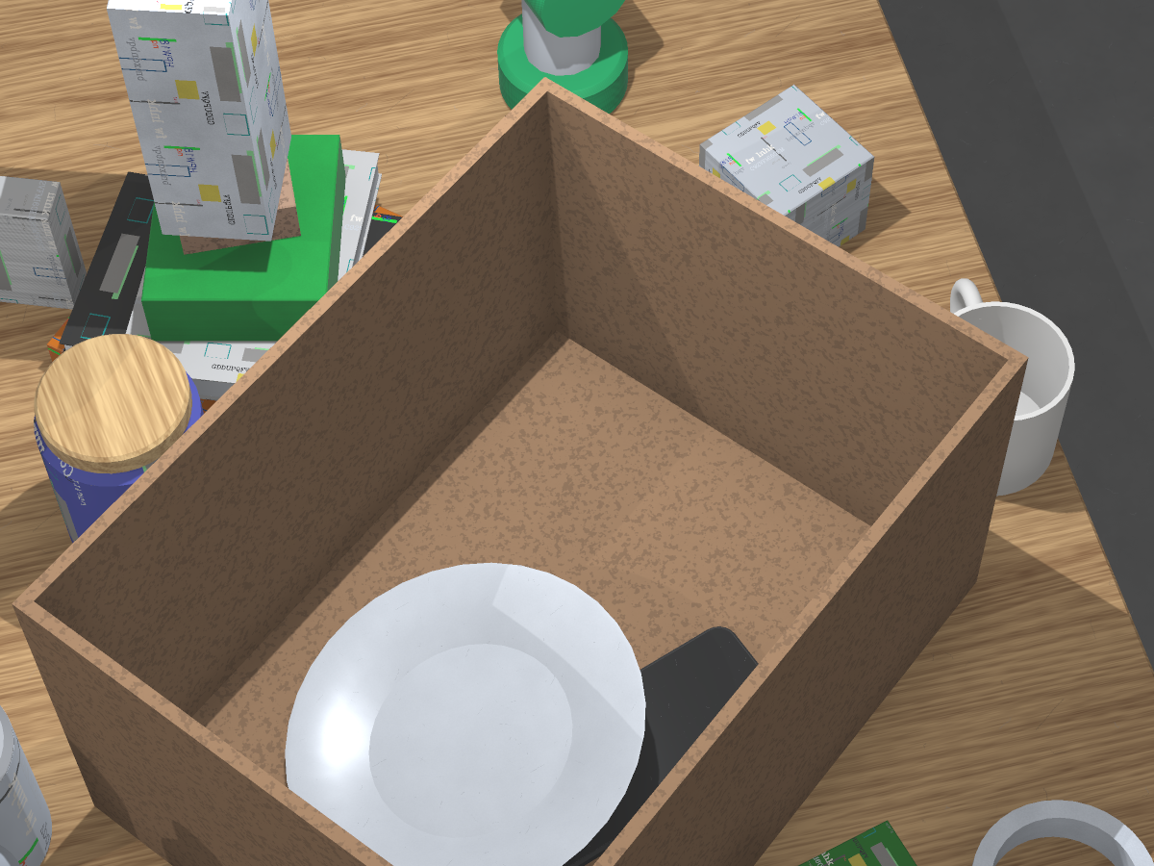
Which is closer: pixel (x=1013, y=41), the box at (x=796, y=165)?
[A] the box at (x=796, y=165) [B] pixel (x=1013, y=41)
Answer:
[A]
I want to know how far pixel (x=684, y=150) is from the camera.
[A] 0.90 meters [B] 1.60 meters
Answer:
[B]
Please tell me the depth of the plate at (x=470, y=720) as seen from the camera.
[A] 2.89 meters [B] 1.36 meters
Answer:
[B]
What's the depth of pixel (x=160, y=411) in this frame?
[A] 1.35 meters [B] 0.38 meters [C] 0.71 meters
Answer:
[A]
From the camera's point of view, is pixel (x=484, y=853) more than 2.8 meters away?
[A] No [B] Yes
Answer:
[A]
